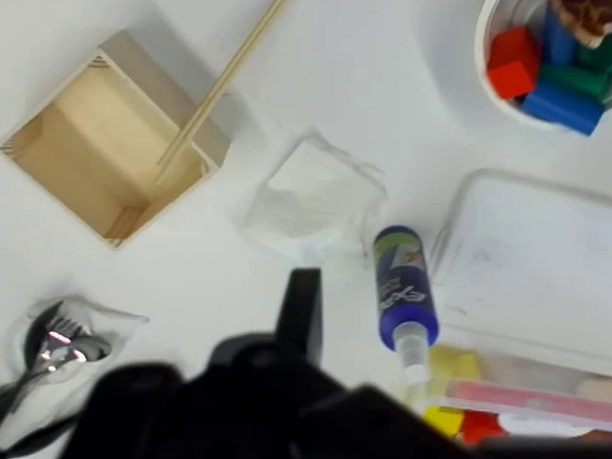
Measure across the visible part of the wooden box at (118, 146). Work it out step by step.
True size ≈ 14.6 cm
Edges: (62, 202), (179, 87)
Size in pixels = √((179 - 62)² + (202 - 87)²) = 164 px
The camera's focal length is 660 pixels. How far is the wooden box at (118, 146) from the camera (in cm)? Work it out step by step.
Depth = focal length · true size / size in pixels = 660 · 14.6 / 164 = 58.8 cm
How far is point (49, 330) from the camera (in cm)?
67.7
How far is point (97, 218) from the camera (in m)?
0.588
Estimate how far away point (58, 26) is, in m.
0.540
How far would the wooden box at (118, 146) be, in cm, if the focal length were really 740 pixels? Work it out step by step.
Depth = focal length · true size / size in pixels = 740 · 14.6 / 164 = 65.9 cm
